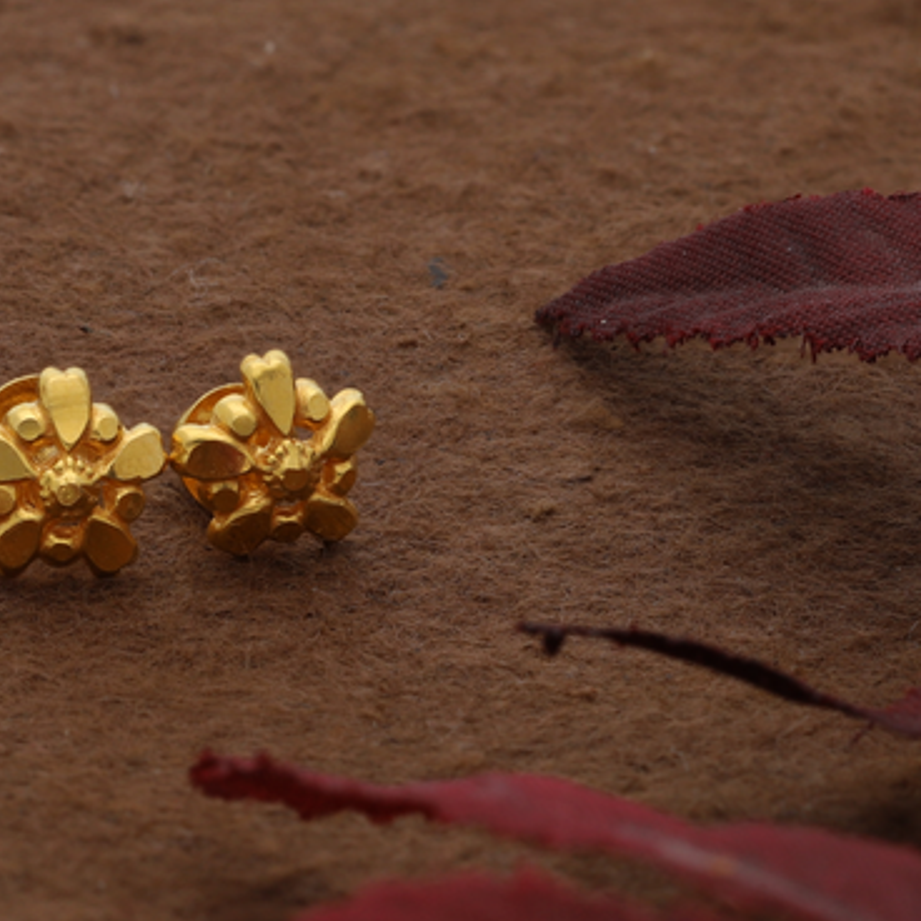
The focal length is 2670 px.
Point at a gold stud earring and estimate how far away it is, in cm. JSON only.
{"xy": [58, 474], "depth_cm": 12.6}
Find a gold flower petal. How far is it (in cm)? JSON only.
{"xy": [271, 386], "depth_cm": 12.8}
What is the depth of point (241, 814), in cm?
11.4
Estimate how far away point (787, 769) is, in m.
0.116
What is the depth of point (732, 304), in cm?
13.1
